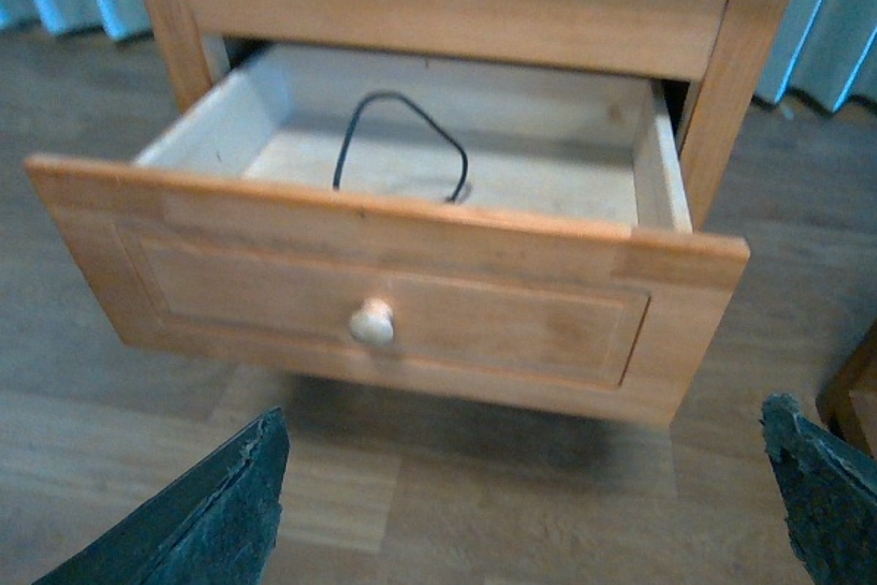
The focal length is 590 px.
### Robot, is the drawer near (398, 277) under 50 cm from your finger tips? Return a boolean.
True

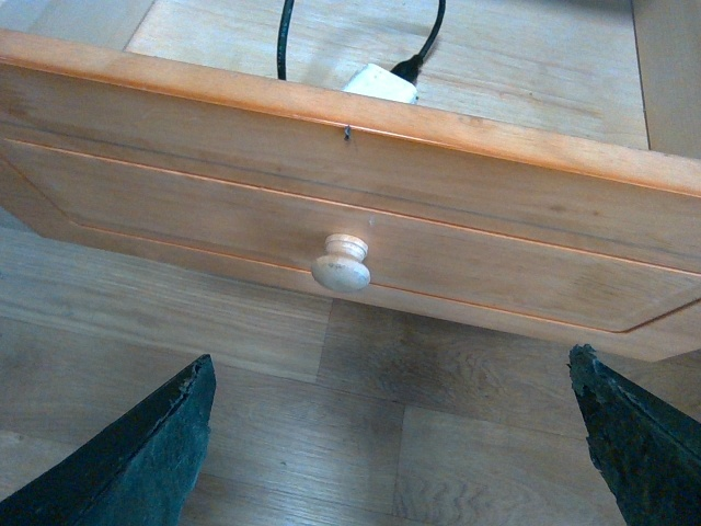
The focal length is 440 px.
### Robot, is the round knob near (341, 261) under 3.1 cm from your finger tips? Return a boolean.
False

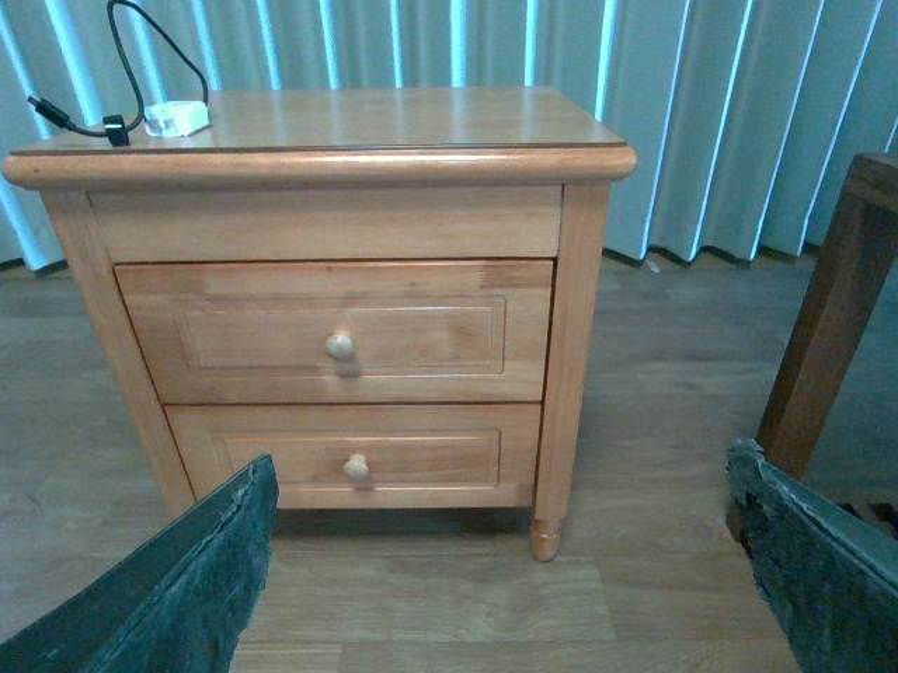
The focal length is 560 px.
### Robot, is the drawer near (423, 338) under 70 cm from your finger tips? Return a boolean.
True

